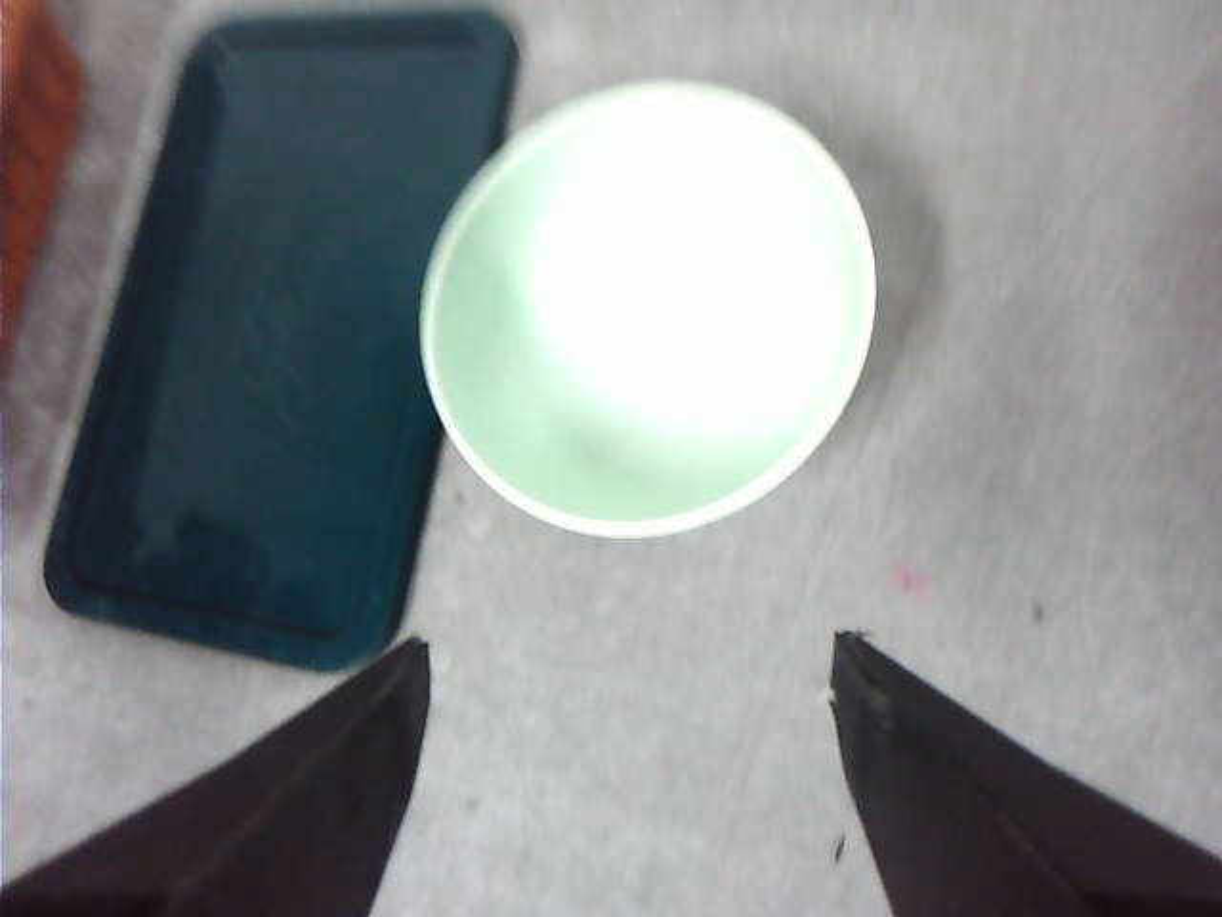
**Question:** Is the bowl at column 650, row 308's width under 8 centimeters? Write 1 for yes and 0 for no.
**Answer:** 0

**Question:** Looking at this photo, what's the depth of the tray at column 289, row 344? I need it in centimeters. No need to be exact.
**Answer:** 34 centimeters.

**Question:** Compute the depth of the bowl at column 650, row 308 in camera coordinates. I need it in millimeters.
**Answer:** 312 millimeters.

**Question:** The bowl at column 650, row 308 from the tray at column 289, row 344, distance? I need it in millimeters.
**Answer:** 146 millimeters.

